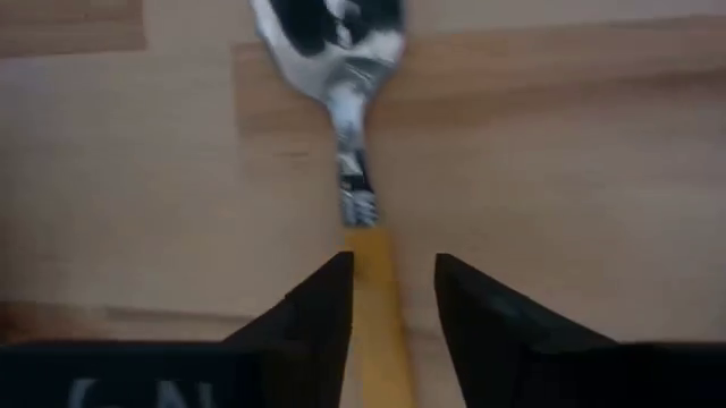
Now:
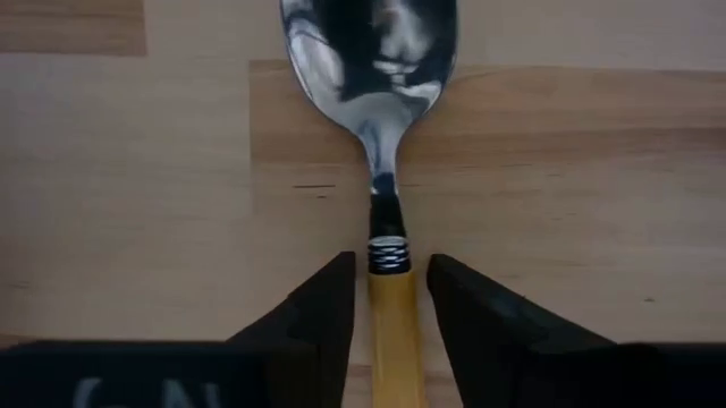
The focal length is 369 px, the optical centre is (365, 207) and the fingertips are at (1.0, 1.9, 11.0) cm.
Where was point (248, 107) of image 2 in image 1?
[233, 87]
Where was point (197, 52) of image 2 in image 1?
[188, 42]
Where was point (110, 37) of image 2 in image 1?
[113, 35]
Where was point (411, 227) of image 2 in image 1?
[381, 186]
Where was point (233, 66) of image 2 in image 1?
[217, 51]
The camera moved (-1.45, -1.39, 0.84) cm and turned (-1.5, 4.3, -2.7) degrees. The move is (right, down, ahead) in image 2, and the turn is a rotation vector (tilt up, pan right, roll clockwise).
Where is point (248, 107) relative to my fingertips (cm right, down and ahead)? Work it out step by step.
In image 1: (233, 87)
Lens distortion: small
With the camera's turn undone = (233, 87) rotated by (1.5, -4.3, 2.7) degrees = (206, 65)
Parallax in x = 206 − 248 = -42 px
Pixels from centre = 206 − 365 = -159 px
Depth = (focal length × move right − pixels from centre × move ahead) / parallax = (369 × (-1.45) − (-159) × 0.84) / (-42) = (-535.05 − (-133.56)) / (-42) = -401.49 / (-42) = 9.6 cm
Right of the camera = (x − centre x) × depth / focal length = (248 − 365) × 9.6 / 369 = -3.0 cm
Down from the camera = (y − centre y) × depth / focal length = (107 − 207) × 9.6 / 369 = -2.6 cm
Offset = (right, down, depth) − fingertips = (-3.0, -2.6, 9.6) − (1.0, 1.9, 11.0) = (-4.0, -4.5, -1.4) cm
Between the fingers? no
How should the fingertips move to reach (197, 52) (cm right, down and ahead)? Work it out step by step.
In image 1: (188, 42)
Lens distortion: small
With the camera's turn undone = (188, 42) rotated by (1.5, -4.3, 2.7) degrees = (159, 14)
Parallax in x = 159 − 197 = -38 px
Pixels from centre = 159 − 365 = -206 px
Depth = (focal length × move right − pixels from centre × move ahead) / parallax = (369 × (-1.45) − (-206) × 0.84) / (-38) = (-535.05 − (-173.04)) / (-38) = -362.01 / (-38) = 9.5 cm
Right of the camera = (x − centre x) × depth / focal length = (197 − 365) × 9.5 / 369 = -4.3 cm
Down from the camera = (y − centre y) × depth / focal length = (52 − 207) × 9.5 / 369 = -4.0 cm
Offset = (right, down, depth) − fingertips = (-4.3, -4.0, 9.5) − (1.0, 1.9, 11.0) = (-5.3, -5.9, -1.5) cm
Between the fingers? no
